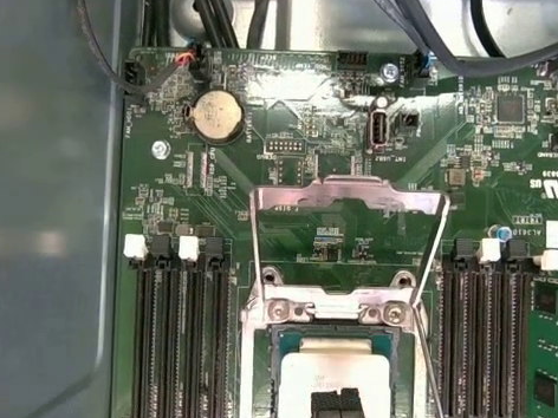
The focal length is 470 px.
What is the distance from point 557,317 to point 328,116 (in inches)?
4.63

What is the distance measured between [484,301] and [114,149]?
162 mm

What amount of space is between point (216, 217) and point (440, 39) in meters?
0.11

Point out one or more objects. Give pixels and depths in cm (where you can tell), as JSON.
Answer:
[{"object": "cpu cover", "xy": [349, 204]}, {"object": "green card", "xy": [551, 370], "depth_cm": 16.5}]

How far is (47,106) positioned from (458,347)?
17.1 cm

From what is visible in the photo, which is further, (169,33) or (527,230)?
(169,33)

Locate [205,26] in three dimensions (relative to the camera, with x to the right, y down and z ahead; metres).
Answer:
(-0.033, -0.082, 0.214)

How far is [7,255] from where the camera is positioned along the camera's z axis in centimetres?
12.9

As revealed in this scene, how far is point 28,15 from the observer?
0.14 m

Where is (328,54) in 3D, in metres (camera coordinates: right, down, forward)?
(0.021, -0.065, 0.199)

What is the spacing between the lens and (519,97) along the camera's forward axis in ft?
0.63

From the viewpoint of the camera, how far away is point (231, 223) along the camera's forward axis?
7.69 inches

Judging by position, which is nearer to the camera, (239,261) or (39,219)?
(39,219)

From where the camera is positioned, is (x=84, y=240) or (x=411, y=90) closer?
(x=84, y=240)

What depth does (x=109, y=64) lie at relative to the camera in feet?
0.62

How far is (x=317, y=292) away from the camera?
18.5 cm

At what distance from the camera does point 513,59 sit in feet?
0.61

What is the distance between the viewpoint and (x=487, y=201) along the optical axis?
0.625 ft
